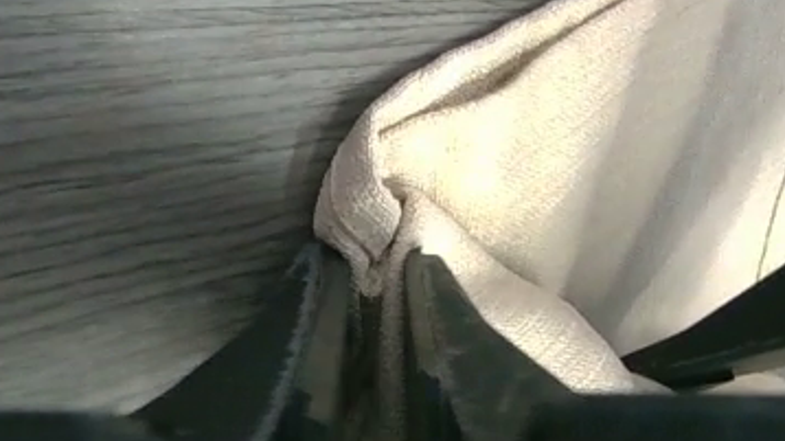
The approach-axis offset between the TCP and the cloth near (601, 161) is 4 cm.
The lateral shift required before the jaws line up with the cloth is 5 cm to the right.
